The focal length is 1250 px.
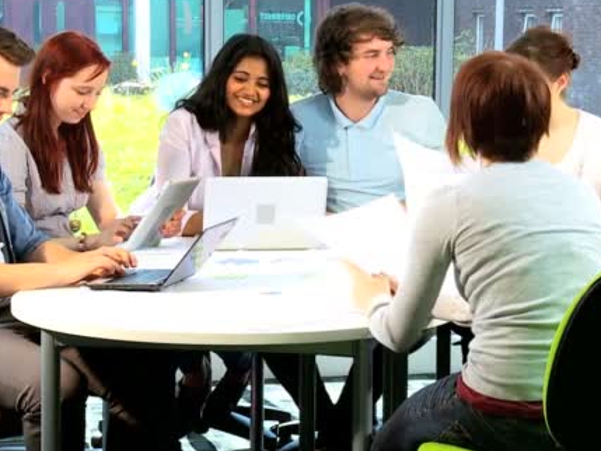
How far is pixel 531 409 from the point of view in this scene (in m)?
2.09

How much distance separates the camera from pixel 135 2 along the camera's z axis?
4.75m

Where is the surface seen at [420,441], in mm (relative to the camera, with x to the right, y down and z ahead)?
(214, 384, 2206)

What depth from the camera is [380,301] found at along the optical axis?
2.31 m

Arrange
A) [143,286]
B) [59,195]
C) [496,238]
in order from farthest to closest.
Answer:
[59,195] → [143,286] → [496,238]

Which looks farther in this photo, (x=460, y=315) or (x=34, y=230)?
(x=34, y=230)

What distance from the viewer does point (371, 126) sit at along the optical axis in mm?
3816

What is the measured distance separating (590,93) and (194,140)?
7.47 feet

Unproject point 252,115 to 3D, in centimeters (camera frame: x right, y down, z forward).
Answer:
(-14, -33, 373)

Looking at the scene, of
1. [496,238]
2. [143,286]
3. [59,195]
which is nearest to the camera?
[496,238]

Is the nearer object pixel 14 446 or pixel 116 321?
pixel 116 321

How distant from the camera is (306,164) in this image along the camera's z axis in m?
3.80

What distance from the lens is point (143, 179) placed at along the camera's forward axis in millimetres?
4853

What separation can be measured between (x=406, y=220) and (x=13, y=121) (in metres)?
1.41

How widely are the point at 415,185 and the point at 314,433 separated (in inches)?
27.6

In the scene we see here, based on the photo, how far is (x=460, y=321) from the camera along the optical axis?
2.35 meters

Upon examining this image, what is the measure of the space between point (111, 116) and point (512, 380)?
2.97 m

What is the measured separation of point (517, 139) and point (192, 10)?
2.88 meters

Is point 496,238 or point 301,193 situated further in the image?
point 301,193

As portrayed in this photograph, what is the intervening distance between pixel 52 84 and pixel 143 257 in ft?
2.08

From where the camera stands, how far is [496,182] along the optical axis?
209 centimetres

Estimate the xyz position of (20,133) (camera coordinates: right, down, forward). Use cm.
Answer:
(-79, -26, 352)

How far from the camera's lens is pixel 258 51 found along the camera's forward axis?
369 centimetres
